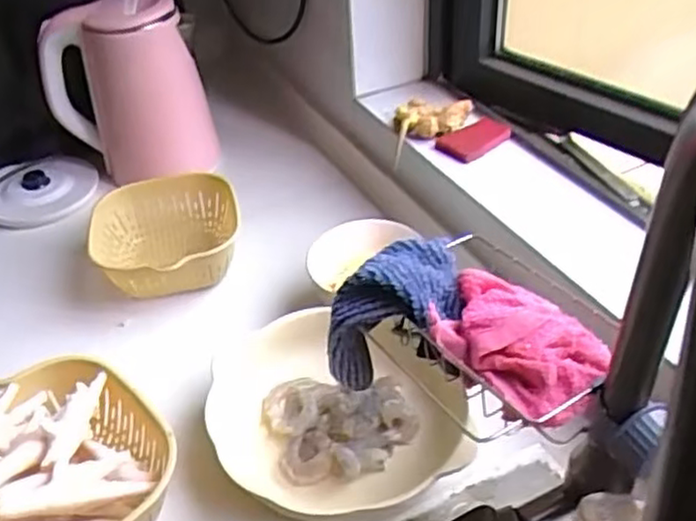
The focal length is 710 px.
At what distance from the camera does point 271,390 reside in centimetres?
67.5

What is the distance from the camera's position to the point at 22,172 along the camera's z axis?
0.972m

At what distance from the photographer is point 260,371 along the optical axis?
2.234 feet

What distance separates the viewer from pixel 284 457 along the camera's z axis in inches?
24.61

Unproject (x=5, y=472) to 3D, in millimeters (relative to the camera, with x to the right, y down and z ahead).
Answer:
(-270, 167, 557)

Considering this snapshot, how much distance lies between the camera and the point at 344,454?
597mm

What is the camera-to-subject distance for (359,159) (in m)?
0.951

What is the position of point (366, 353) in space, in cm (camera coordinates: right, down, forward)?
(1.5, 7.8, 59.2)

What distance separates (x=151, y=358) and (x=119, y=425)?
0.168 m

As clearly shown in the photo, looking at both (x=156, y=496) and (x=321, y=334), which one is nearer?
(x=156, y=496)

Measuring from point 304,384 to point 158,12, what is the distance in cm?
54.0

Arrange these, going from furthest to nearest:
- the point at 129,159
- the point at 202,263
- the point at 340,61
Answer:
the point at 340,61 > the point at 129,159 > the point at 202,263

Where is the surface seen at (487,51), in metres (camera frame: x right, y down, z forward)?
(0.188, -0.281, 0.948)

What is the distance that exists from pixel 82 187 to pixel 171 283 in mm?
313

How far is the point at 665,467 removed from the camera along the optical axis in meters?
0.171

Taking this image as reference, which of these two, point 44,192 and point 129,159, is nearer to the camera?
point 44,192

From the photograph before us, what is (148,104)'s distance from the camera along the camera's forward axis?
3.289 feet

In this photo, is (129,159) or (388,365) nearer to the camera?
(388,365)

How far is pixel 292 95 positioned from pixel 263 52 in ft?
0.706

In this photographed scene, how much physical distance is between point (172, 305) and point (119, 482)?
0.303 m

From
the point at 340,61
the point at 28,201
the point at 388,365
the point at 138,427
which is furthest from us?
the point at 340,61

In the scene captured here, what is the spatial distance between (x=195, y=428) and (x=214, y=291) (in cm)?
23.3

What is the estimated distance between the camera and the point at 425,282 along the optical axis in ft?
1.681
